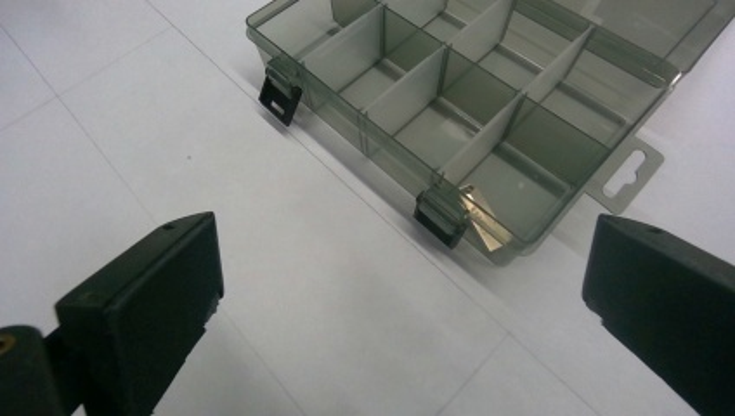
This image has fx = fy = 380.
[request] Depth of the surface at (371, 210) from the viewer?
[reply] 207 mm
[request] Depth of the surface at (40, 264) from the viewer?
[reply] 204 mm
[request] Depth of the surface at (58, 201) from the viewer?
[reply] 220 mm
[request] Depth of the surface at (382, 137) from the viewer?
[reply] 181 mm
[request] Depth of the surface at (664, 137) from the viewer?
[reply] 217 mm
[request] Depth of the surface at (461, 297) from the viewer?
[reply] 186 mm
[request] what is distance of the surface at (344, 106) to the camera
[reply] 189 mm
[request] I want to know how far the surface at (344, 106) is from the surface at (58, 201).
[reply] 179 mm
